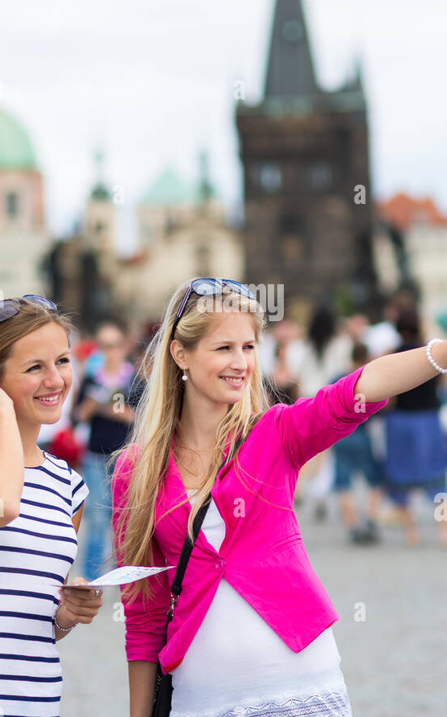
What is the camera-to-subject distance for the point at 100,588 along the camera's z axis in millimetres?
2675

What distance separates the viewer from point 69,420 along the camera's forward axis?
10230mm

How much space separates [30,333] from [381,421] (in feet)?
34.5

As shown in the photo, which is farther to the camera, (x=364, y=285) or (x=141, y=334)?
(x=364, y=285)

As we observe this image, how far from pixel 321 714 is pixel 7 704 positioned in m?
0.55

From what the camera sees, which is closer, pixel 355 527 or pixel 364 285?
pixel 355 527

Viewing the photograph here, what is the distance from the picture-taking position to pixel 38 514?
275 cm

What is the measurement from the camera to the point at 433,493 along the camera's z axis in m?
12.2

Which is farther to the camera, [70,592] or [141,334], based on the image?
[141,334]

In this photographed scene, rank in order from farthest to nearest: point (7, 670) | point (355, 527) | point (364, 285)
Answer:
point (364, 285) > point (355, 527) > point (7, 670)

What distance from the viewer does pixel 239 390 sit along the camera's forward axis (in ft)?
9.18

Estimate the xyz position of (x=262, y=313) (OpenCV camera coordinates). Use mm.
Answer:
(75, -86, 2881)

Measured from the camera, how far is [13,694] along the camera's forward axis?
2.67 m

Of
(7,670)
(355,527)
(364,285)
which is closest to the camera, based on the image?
(7,670)

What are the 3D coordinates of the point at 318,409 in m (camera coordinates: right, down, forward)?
(0.17, 0.09, 2.67)

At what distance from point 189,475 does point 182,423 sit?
0.41 feet

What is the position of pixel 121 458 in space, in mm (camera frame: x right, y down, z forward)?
(-197, 193, 2923)

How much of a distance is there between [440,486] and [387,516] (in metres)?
2.02

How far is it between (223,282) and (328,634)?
69 cm

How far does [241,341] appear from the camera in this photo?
280 centimetres

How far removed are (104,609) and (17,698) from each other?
7.06m

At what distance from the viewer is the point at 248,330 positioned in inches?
110

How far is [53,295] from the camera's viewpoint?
121 ft
